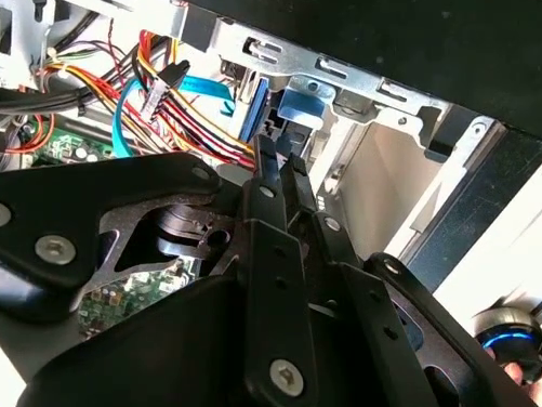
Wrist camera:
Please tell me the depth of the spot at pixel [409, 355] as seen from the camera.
Looks like 83 mm.
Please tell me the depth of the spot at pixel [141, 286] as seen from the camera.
Looks like 406 mm.
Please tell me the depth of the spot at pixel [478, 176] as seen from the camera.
Looks like 155 mm.
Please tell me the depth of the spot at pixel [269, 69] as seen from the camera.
Looks like 140 mm.
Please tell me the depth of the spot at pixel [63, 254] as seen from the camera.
Looks like 70 mm.
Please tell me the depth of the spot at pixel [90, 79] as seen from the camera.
Looks like 240 mm.
